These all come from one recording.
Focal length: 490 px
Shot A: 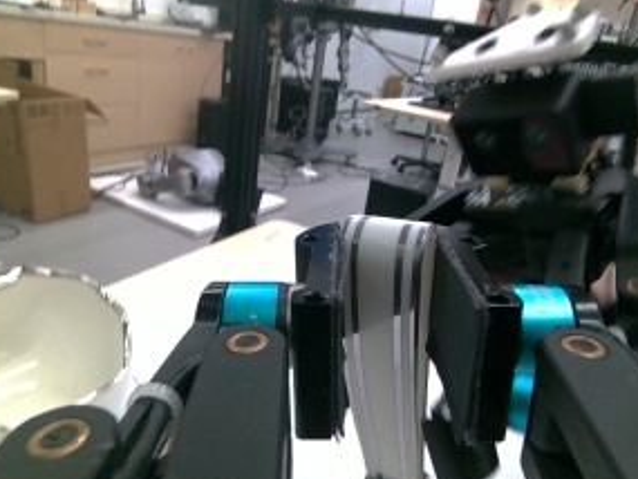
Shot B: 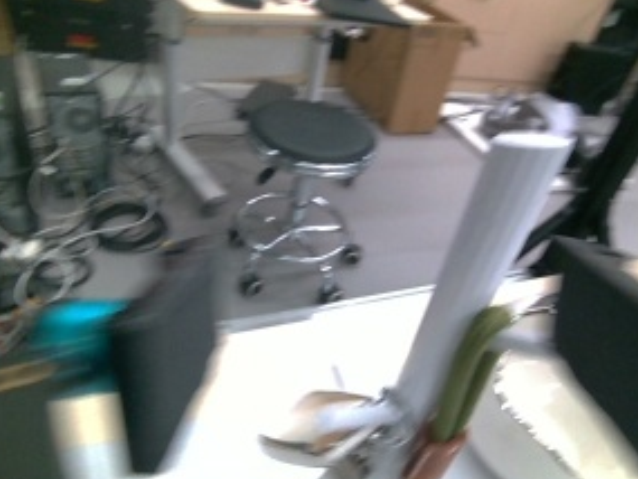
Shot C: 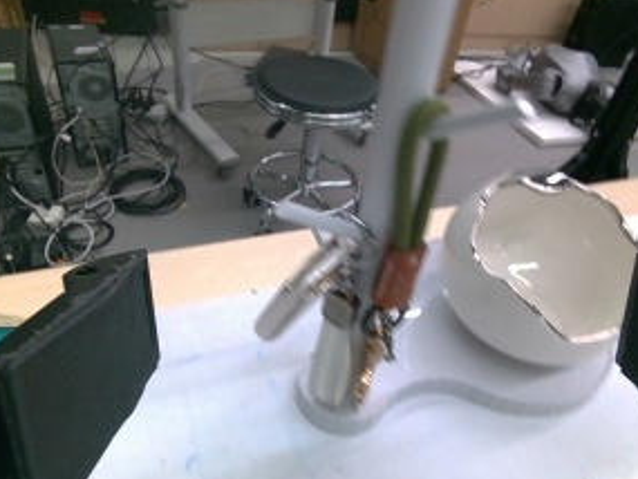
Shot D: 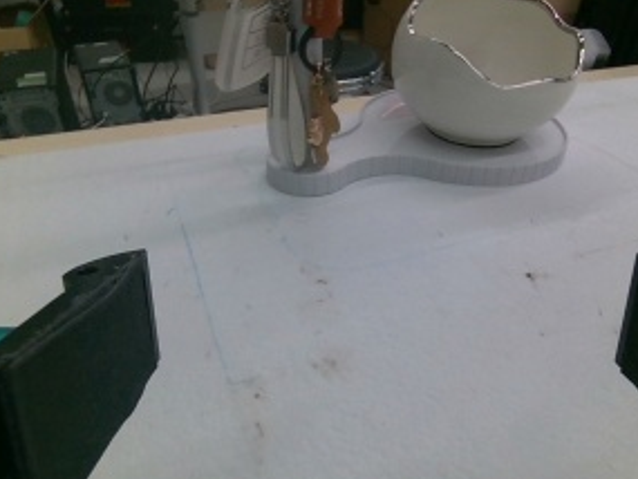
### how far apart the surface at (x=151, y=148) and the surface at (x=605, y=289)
13.0 inches

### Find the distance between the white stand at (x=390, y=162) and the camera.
13.8 inches

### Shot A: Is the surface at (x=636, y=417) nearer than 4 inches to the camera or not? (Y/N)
Y

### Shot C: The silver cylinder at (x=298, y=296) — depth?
8.7 inches

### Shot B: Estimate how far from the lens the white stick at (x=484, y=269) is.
5.9 inches

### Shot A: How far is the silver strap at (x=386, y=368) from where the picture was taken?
4.1 inches

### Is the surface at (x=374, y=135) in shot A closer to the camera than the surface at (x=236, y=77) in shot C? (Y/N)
N

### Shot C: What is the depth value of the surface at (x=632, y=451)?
11.9 inches

